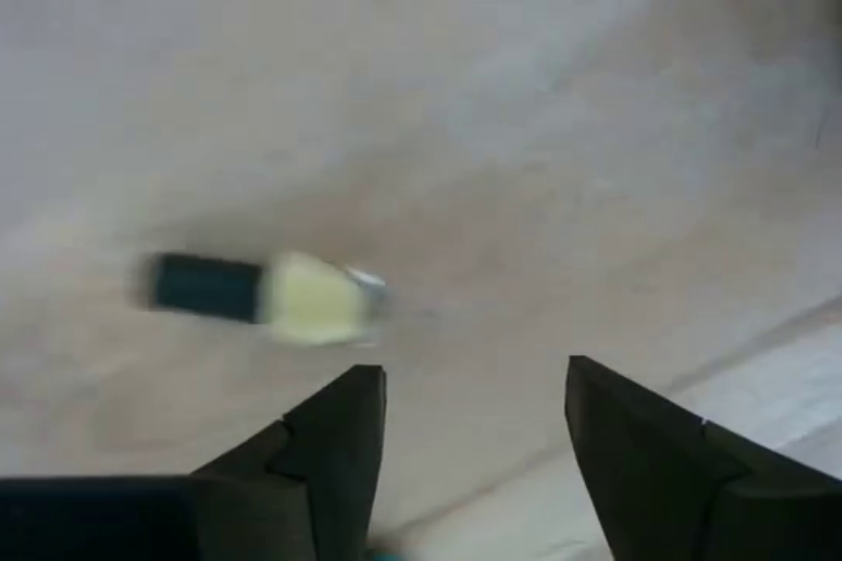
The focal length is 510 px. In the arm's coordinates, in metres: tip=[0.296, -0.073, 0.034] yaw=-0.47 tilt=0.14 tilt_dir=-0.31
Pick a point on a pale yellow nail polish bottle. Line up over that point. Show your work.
Pale yellow nail polish bottle: at (306, 299)
Spot straight below the gripper: (439, 299)
Offset right in the image: about -0.039 m
Offset up in the image: about 0.004 m
Image right, in the arm's axes = (cos(yaw), sin(yaw)) = (cos(-0.47), sin(-0.47)) = (0.892, -0.453)
Image up, in the arm's axes = (-sin(yaw), cos(yaw)) = (0.453, 0.892)
Move = offset right * image right + offset up * image up = -0.039 * (0.892, -0.453) + 0.004 * (0.453, 0.892) = (-0.033, 0.021) m
New position = tip + move = (0.296, -0.073) + (-0.033, 0.021) = (0.263, -0.052) m
Distance to move = sqrt((-0.033)^2 + 0.021^2) = 0.039 m
Lined up before the move (within 0.02 m)? 0.039 >= 0.02, so no
